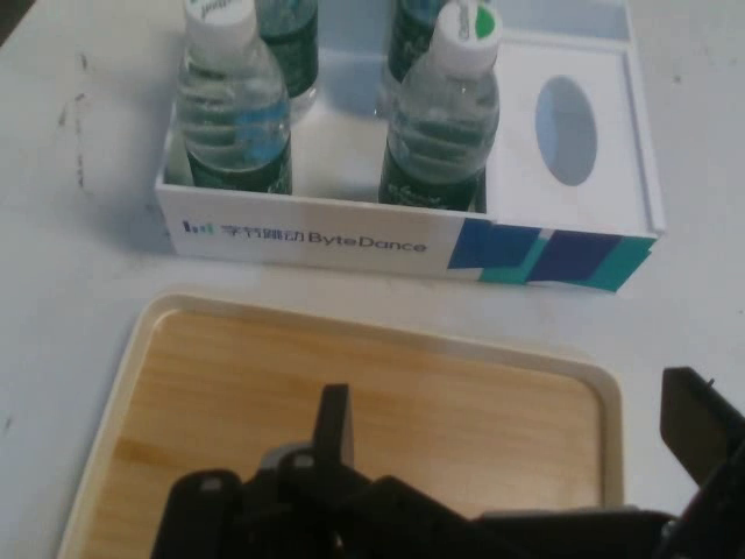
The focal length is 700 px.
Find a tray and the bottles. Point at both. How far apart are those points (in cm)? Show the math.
Tray: at (233, 384), depth: about 42.5 cm
Bottles: at (233, 105), depth: about 35.5 cm
Difference across the image: about 15.2 cm
Depth difference = 42.5 - 35.5 = 7.0 cm
Straight-line distance = sqrt(difference across the image^2 + depth difference^2) = sqrt(15.2^2 + 7.0^2) = 16.7 cm
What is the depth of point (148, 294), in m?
0.451
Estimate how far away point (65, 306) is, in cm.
44.0
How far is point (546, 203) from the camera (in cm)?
42.4
